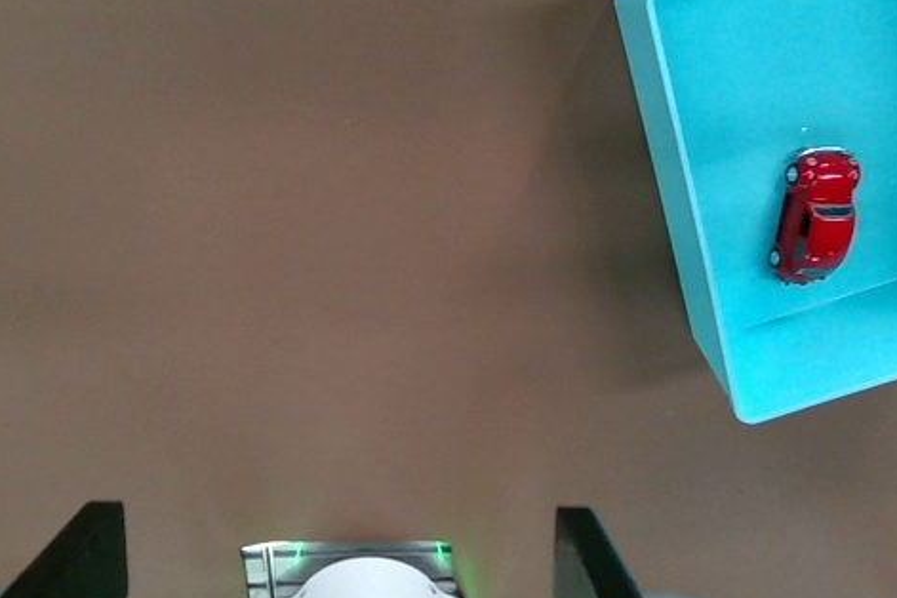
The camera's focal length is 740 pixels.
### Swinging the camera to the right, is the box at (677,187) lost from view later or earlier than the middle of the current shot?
later

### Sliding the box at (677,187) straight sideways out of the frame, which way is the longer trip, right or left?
left

